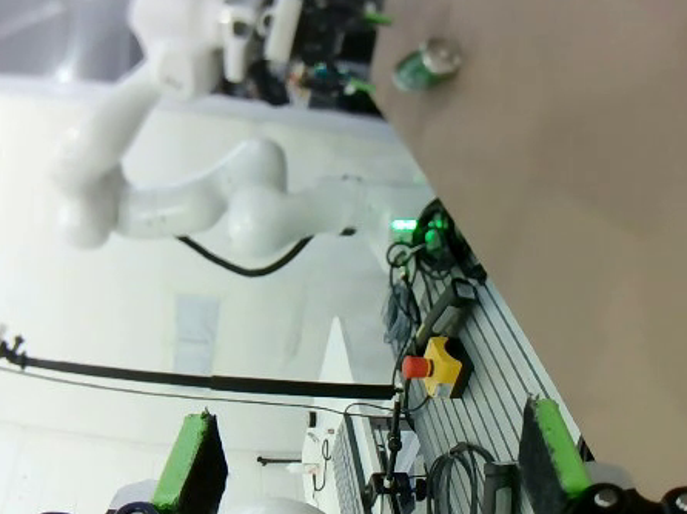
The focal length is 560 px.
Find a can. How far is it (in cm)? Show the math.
Location: (428, 66)
Opposite edges: (417, 51), (438, 83)
Apparent span = sqrt((438 - 417)**2 + (83 - 51)**2) = 38 px
Actual span ~ 5.1 cm
Depth = focal length * actual span / apparent span = 560 * 5.1 / 38 = 75.2 cm
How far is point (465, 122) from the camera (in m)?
0.650
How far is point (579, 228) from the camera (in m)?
0.413
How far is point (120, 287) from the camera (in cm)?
203.6
